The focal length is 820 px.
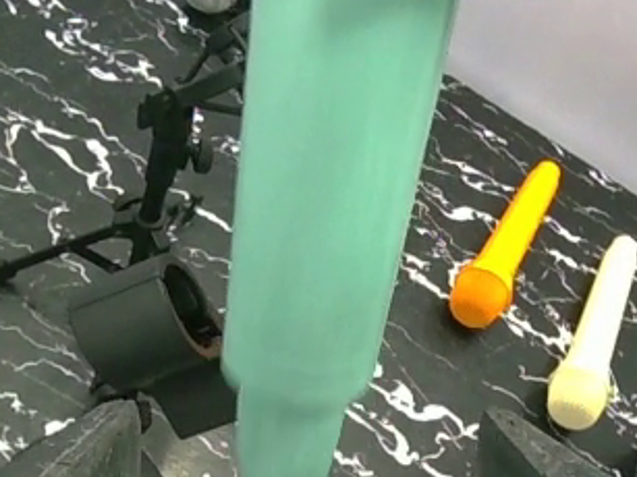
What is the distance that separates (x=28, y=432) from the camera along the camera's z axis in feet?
1.68

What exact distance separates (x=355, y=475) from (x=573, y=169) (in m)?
0.46

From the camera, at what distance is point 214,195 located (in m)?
0.69

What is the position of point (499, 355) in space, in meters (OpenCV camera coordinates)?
(0.153, 0.100, 0.682)

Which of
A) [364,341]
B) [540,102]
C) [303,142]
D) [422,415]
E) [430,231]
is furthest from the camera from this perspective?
[540,102]

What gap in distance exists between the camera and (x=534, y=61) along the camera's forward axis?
0.88 metres

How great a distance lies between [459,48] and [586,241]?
10.10 inches

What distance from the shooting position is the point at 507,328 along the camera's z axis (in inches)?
27.64

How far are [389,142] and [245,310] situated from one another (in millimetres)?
46

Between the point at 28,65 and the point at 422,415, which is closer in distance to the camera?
the point at 422,415

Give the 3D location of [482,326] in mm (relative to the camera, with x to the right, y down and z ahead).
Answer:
(136, 74, 672)

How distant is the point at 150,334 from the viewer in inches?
11.81

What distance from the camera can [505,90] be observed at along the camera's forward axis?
905 mm

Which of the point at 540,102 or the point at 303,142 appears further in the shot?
the point at 540,102

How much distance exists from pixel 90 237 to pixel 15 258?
6.5 centimetres

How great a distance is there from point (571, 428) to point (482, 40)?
1.443ft

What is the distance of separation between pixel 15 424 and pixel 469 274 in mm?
368

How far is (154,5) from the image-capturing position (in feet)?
2.67

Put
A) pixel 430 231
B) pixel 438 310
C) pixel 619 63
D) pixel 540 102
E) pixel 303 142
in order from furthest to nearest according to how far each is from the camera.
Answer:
1. pixel 540 102
2. pixel 619 63
3. pixel 430 231
4. pixel 438 310
5. pixel 303 142

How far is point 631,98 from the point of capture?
2.781 ft

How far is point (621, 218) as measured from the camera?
0.85 m

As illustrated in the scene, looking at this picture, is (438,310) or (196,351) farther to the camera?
(438,310)

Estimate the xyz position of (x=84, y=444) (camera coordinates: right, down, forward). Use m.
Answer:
(-0.034, 0.030, 0.117)
